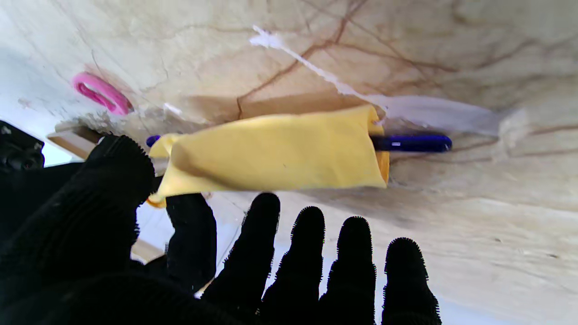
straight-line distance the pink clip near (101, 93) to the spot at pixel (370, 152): 7.6 inches
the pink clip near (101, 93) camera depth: 7.1 inches
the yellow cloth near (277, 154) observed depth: 4.4 inches
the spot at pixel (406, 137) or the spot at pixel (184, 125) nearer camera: The spot at pixel (406, 137)
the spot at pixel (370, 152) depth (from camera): 3.8 inches
